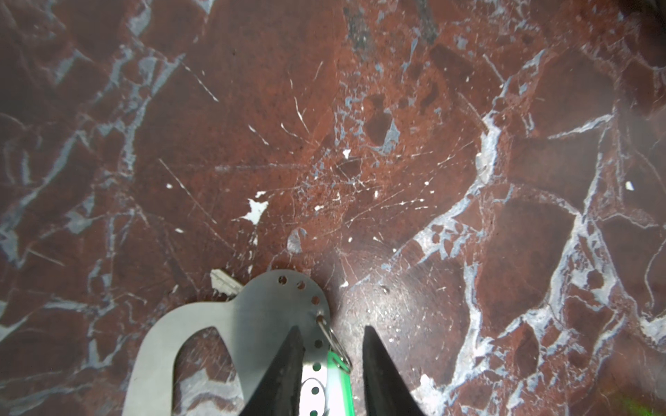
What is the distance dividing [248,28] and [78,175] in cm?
9.4

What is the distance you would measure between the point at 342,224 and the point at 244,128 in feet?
0.208

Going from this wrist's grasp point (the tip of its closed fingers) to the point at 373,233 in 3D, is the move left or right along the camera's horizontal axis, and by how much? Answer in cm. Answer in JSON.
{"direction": "right", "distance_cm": 2.2}

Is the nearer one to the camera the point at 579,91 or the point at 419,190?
the point at 419,190

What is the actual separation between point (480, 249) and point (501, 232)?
0.66 inches

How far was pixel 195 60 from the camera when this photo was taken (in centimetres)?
10.6

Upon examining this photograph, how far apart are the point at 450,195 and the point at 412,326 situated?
0.069 meters

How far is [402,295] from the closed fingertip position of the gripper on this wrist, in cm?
4.9

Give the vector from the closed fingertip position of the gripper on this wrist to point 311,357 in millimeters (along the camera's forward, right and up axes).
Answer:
(14, -9, -14)

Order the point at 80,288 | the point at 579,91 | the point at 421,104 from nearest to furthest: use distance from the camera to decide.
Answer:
the point at 80,288
the point at 421,104
the point at 579,91

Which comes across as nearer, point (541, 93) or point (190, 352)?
point (190, 352)

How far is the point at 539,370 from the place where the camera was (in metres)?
0.140

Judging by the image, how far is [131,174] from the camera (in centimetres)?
10.0

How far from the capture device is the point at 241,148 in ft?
0.357

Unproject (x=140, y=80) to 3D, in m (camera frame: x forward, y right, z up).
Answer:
(0.101, -0.083, 0.051)

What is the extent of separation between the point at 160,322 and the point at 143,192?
52 millimetres

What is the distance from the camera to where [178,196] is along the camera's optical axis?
103 millimetres

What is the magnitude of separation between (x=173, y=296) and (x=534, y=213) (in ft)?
0.651

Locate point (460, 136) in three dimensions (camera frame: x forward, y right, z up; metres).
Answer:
(0.133, 0.073, 0.038)

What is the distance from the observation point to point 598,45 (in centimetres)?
15.6

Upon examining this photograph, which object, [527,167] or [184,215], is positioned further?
[527,167]

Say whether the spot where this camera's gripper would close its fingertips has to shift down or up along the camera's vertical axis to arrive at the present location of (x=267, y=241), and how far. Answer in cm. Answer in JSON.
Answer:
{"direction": "up", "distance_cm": 3.6}

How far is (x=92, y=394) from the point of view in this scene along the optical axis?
0.095 meters

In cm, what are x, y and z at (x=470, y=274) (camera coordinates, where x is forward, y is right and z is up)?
(13.2, 7.8, -3.5)

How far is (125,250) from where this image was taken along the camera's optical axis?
99 millimetres

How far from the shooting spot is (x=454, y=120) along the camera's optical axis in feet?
0.434

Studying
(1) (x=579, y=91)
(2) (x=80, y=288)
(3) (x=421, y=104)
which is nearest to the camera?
(2) (x=80, y=288)
